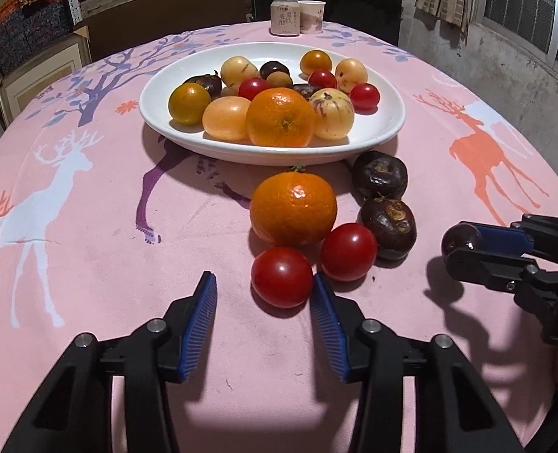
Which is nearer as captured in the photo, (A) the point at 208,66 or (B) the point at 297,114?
(B) the point at 297,114

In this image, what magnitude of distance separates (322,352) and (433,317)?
0.07m

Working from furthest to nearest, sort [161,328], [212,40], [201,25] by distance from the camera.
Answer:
[201,25] → [212,40] → [161,328]

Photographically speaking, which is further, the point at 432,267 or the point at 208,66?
the point at 208,66

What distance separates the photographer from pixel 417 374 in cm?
6.6

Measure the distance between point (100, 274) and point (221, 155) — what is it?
110 millimetres

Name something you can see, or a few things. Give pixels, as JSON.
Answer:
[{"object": "white plate", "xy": [386, 126]}]

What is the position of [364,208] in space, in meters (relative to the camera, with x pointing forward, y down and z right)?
(0.144, -0.010, 0.051)

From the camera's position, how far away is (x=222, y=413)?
92 millimetres

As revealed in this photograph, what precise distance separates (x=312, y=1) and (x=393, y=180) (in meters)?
0.55

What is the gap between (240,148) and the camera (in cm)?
13.9

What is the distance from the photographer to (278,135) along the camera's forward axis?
149 mm

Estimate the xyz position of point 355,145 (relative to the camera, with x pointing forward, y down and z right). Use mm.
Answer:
(147, -50, 49)

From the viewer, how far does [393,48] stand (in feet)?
1.35

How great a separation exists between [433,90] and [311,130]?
12.29 inches

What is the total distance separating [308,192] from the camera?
119mm

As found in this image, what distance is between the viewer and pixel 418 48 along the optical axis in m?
1.19

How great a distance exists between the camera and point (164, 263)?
13.5 centimetres
